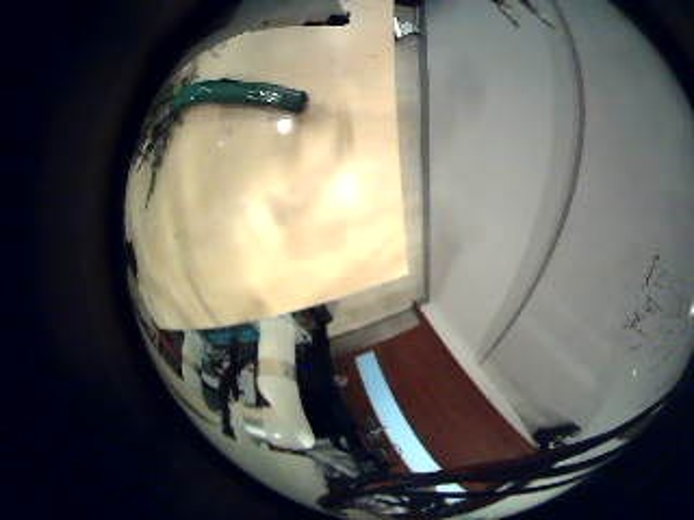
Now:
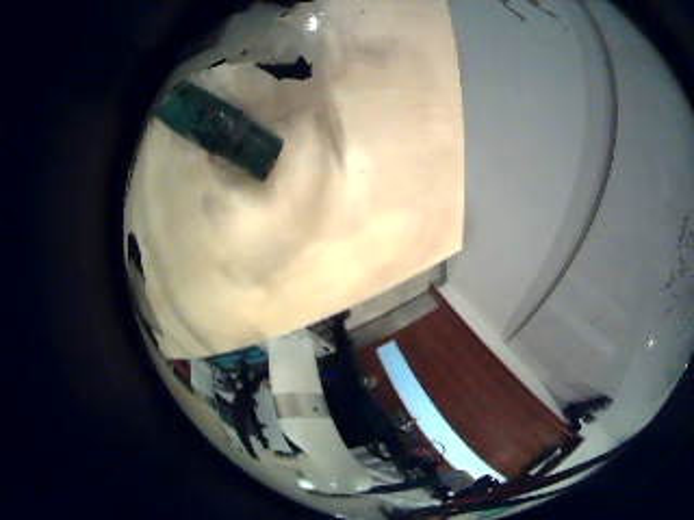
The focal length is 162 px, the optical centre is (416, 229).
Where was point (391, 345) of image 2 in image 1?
[370, 356]
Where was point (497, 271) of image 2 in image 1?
[471, 295]
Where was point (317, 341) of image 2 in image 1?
[299, 329]
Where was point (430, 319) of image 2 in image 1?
[410, 336]
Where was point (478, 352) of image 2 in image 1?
[452, 370]
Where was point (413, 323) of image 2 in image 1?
[393, 338]
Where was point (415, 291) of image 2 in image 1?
[398, 307]
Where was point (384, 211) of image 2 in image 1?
[347, 243]
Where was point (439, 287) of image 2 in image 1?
[421, 305]
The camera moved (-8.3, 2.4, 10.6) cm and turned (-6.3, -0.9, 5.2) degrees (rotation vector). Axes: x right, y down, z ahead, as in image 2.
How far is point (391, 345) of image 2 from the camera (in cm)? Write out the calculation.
Match in image 1: (370, 356)
Lens distortion: too large to triangulate
Depth by eye ≈ 123.3 cm
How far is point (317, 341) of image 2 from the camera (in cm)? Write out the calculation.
Match in image 1: (299, 329)
Lens distortion: too large to triangulate
Depth by eye ≈ 26.2 cm
